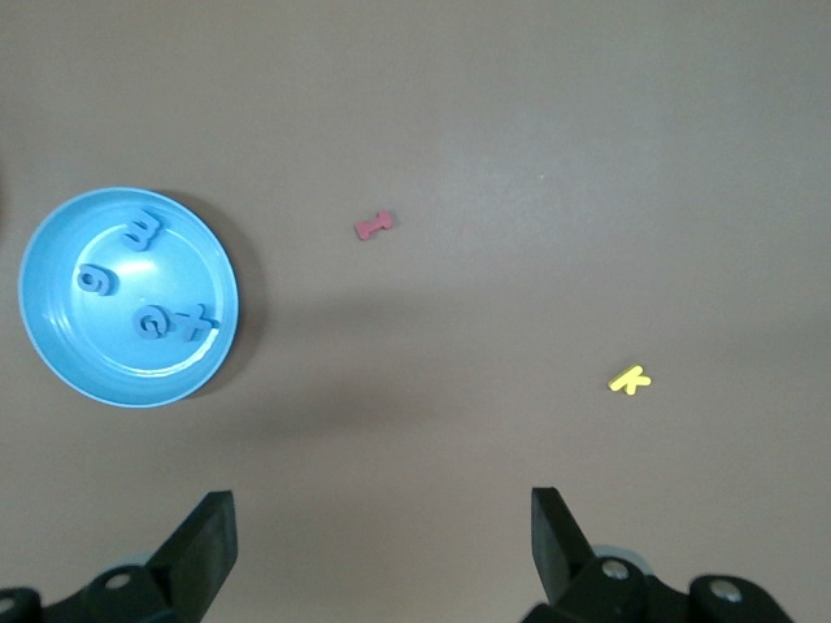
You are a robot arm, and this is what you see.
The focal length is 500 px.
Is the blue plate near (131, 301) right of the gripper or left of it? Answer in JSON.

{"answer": "left"}

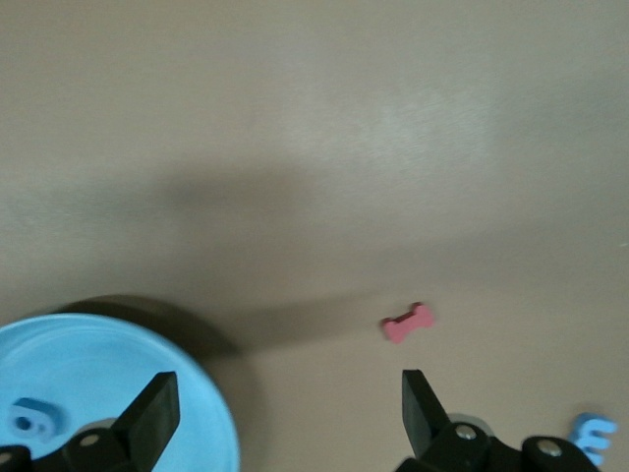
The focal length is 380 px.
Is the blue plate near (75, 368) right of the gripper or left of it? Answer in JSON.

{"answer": "left"}

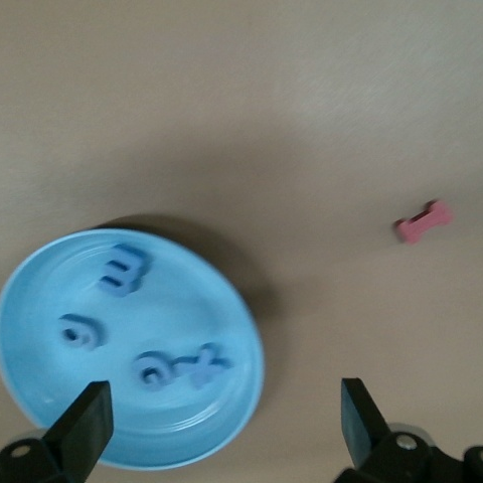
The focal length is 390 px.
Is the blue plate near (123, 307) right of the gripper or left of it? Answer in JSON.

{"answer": "left"}

